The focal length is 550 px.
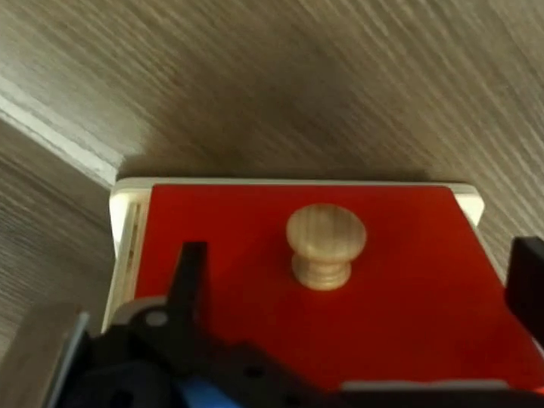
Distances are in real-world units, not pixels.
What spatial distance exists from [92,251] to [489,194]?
182 mm

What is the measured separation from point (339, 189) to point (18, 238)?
145mm

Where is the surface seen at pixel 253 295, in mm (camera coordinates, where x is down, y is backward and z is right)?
(29, -175, -6)

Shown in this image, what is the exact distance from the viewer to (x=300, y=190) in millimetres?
225

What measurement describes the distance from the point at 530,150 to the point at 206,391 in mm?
193

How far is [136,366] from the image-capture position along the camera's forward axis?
10.9cm

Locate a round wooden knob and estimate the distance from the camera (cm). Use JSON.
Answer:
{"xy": [326, 236], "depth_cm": 17.1}

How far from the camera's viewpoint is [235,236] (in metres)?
0.200

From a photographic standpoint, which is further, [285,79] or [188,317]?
[285,79]

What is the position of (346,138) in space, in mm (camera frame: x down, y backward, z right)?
(-27, -224, 30)

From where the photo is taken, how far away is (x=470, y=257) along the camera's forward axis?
195mm

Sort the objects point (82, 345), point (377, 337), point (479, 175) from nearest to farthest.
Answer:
point (82, 345) < point (377, 337) < point (479, 175)

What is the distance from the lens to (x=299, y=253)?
0.562ft

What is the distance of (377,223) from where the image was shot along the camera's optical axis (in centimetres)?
21.1

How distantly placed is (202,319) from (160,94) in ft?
0.346

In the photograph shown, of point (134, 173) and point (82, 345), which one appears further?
point (134, 173)

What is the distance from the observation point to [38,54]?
196mm

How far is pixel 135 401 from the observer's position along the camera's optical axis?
0.114m
